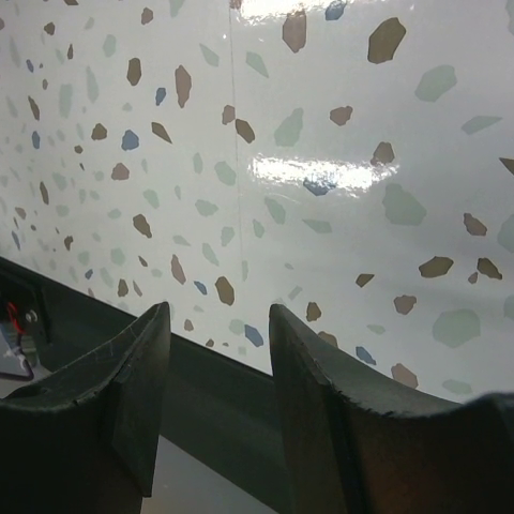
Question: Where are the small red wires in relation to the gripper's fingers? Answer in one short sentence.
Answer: The red wires are to the left of the gripper's fingers, at the edge of the photo.

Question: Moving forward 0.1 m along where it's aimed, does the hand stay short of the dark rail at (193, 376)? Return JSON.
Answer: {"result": false}

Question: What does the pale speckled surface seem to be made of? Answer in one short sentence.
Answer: It looks like glossy terrazzo, or a shiny sheet printed to look like it.

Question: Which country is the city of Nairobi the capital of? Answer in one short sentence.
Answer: Nairobi is the capital of Kenya.

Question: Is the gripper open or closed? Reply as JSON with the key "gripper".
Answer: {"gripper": "open"}

